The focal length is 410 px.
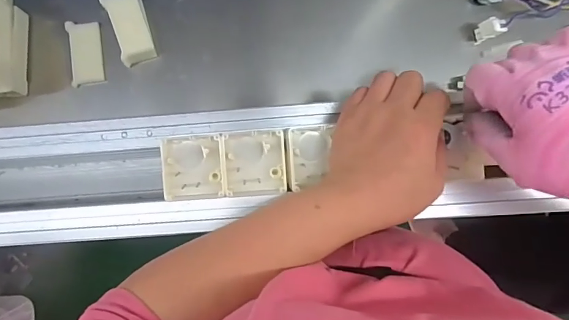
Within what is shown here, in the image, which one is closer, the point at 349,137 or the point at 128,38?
the point at 349,137

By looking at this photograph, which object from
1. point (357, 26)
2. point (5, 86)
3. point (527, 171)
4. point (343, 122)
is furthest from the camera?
point (357, 26)

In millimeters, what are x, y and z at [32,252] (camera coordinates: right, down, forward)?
(-786, 290, 1201)

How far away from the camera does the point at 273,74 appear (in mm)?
969

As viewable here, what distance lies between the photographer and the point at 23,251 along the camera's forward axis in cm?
118.4

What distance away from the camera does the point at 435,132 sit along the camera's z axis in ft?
0.978

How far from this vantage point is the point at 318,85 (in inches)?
38.21

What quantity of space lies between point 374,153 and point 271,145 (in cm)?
8.4

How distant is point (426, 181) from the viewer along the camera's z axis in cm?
29.8

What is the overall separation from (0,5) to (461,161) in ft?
1.529

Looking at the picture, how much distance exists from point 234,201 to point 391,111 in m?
0.146

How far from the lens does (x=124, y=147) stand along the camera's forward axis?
1.122 feet

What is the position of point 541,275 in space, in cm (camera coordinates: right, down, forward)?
(52.4, 23.5, 94.9)

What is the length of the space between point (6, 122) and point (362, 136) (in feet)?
1.513

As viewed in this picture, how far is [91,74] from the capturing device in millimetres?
450

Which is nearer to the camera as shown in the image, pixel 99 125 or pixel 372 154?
pixel 372 154

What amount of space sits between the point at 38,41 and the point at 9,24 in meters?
0.076

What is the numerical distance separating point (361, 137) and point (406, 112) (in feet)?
0.112

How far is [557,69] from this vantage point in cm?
26.8

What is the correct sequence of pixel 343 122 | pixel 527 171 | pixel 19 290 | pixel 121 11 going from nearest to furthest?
1. pixel 527 171
2. pixel 343 122
3. pixel 121 11
4. pixel 19 290

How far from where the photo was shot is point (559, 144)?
0.262 metres

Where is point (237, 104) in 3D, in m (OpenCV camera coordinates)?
(-0.114, -0.133, 0.965)

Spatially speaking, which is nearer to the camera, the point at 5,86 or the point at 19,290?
the point at 5,86
